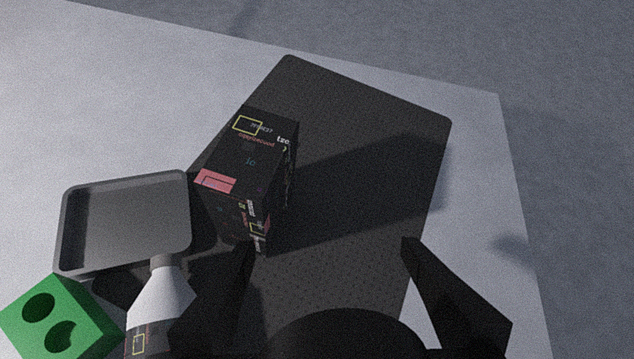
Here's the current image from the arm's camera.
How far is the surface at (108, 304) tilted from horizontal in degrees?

about 2°

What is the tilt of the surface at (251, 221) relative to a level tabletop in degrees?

about 90°

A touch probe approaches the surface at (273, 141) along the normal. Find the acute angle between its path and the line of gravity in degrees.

about 0°

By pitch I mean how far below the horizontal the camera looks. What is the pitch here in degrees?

about 59°

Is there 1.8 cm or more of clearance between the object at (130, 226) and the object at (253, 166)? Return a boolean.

true

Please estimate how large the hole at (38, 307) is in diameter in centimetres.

about 2.6 cm

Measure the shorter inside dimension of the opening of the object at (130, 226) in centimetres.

about 10.0 cm

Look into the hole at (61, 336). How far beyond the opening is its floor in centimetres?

about 1.3 cm

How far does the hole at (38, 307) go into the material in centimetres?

about 3.5 cm

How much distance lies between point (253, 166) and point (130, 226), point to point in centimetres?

about 21.2 cm

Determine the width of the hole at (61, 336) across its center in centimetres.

about 2.6 cm

